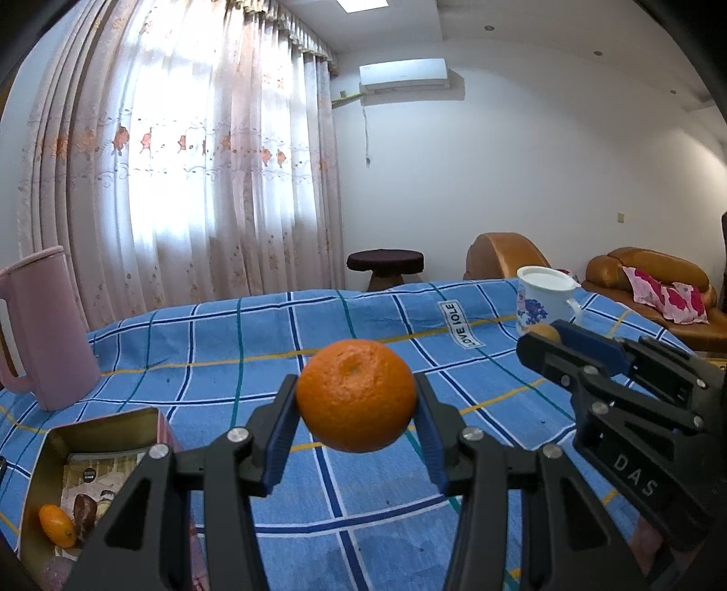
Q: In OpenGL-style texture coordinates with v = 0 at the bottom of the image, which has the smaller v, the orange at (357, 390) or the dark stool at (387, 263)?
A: the orange
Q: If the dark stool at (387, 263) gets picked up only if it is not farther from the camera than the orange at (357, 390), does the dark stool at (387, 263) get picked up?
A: no
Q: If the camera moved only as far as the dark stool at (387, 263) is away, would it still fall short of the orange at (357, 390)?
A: no
